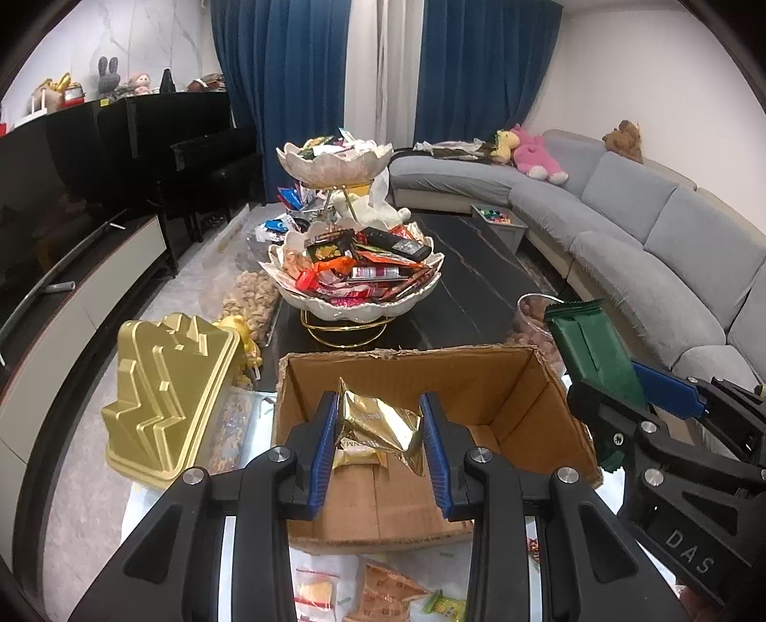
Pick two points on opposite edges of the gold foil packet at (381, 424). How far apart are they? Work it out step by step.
Actual span ~ 1.8 cm
Opposite edges: (371, 447), (391, 405)
Span in the image = sqrt((391 - 371)**2 + (447 - 405)**2) = 47 px
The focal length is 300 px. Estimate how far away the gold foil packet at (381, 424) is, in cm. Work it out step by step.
Depth = focal length * actual span / span in the image = 300 * 1.8 / 47 = 11.5 cm
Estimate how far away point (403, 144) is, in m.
2.141
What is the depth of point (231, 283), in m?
0.401
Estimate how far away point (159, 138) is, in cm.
110.8
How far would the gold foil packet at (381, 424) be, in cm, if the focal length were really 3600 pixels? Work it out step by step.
Depth = focal length * actual span / span in the image = 3600 * 1.8 / 47 = 137.9 cm
